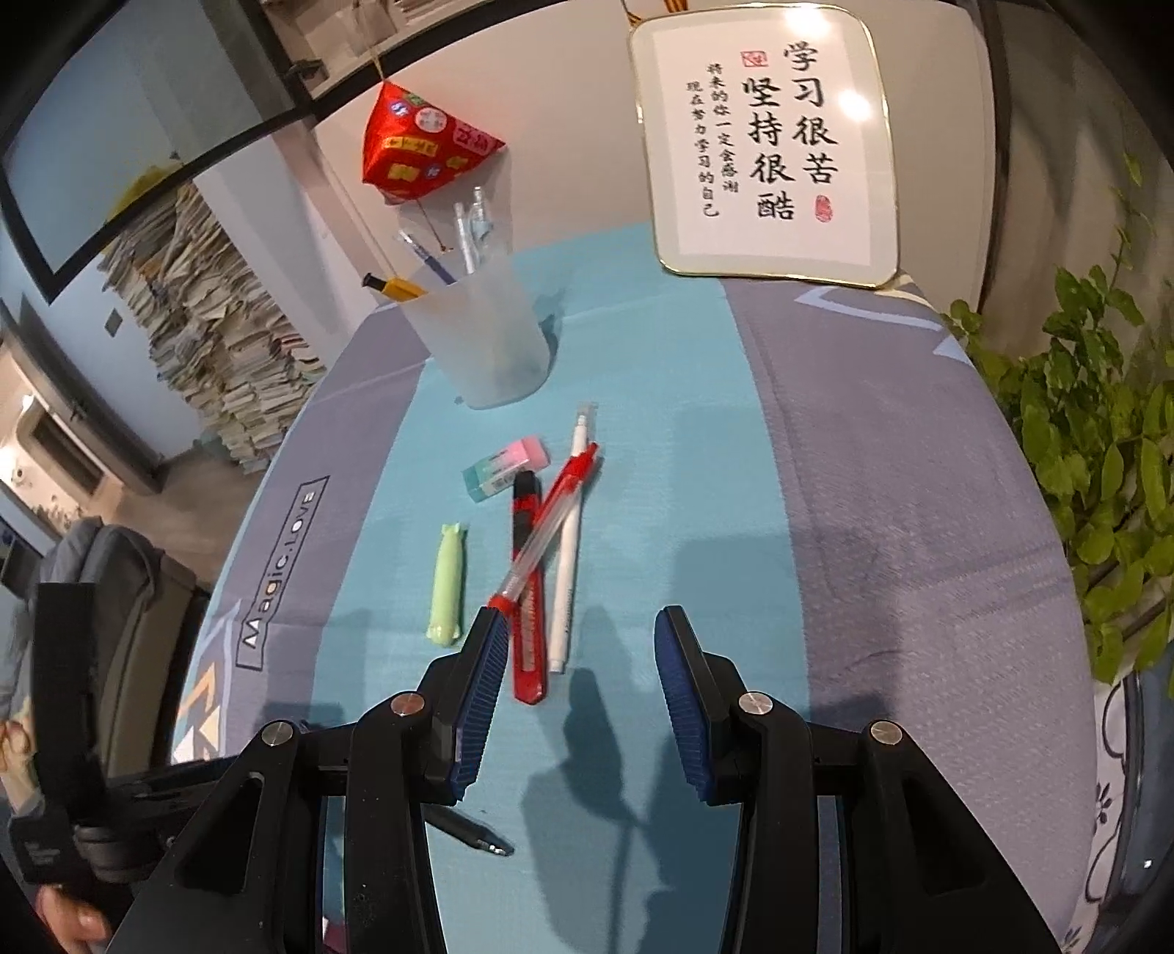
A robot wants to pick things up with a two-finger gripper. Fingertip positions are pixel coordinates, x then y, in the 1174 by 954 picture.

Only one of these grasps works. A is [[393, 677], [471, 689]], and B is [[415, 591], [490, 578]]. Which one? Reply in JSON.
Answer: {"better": "B", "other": "misses"}

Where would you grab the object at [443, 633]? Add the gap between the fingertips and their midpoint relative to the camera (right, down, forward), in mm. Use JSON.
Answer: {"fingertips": [[424, 587], [481, 580]], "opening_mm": 34, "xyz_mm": [-67, 42, 219]}

